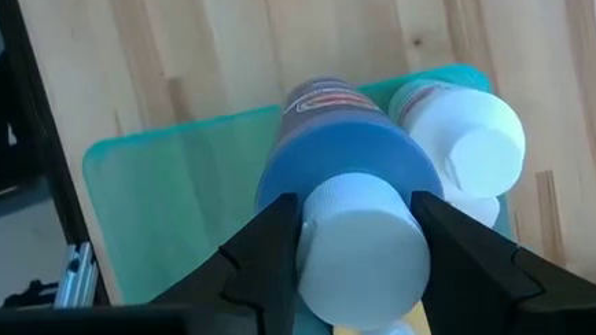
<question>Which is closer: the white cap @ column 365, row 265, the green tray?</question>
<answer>Closer: the white cap</answer>
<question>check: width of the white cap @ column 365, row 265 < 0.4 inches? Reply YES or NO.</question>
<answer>NO</answer>
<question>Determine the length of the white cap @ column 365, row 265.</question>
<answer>Looks like 1.3 inches.</answer>
